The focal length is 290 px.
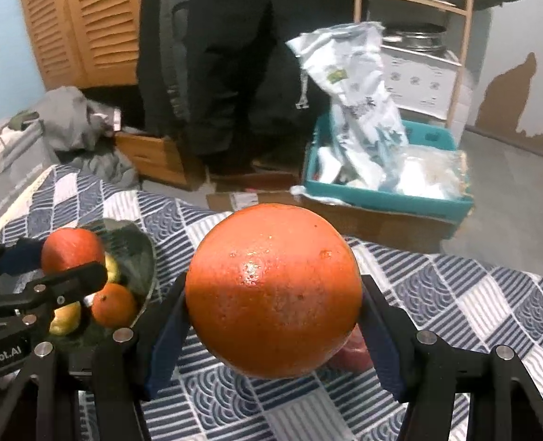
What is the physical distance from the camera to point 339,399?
0.922 ft

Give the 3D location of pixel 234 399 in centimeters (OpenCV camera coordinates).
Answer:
(-4.1, 20.1, 28.0)

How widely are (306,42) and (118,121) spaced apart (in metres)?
0.827

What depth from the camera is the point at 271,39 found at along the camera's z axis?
525 millimetres

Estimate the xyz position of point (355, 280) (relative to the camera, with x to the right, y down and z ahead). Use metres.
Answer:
(0.029, 0.021, 0.096)

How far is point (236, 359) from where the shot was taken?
0.089 meters

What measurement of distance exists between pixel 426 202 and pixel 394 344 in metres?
0.500

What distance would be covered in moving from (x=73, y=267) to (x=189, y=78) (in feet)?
1.754

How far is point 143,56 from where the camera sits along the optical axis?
591mm

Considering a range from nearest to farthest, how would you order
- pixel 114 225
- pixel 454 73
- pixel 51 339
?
1. pixel 51 339
2. pixel 114 225
3. pixel 454 73

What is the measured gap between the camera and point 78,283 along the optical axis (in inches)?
5.08

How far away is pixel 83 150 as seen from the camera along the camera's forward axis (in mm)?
831

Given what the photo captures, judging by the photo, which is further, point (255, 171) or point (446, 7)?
point (255, 171)

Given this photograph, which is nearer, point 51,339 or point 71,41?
point 51,339

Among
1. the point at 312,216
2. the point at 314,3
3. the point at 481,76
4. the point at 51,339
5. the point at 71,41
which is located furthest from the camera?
the point at 481,76

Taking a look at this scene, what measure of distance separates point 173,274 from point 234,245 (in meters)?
0.336

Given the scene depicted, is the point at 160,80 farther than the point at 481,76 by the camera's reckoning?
No

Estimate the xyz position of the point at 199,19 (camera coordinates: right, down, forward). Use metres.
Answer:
(-0.144, -0.396, 0.460)

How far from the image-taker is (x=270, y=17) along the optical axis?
485 millimetres

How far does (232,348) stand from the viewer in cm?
8.8

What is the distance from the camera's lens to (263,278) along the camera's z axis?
87 mm

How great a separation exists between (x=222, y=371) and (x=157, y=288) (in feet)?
0.507

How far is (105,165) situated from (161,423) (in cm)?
92.6
